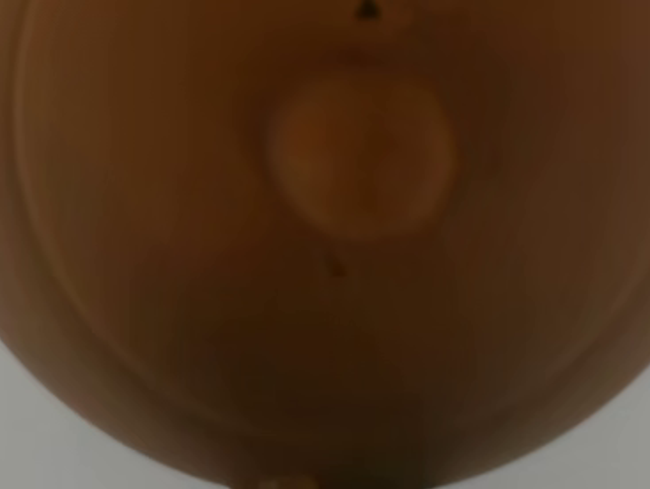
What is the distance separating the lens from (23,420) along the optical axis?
0.333 meters

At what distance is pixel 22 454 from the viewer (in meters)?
0.336

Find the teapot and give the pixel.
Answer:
[337,144]

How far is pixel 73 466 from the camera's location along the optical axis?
0.334 metres

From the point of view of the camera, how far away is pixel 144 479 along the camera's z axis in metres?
0.331

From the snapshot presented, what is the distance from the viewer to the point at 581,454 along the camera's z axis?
302 millimetres

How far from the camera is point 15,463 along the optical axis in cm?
33.7
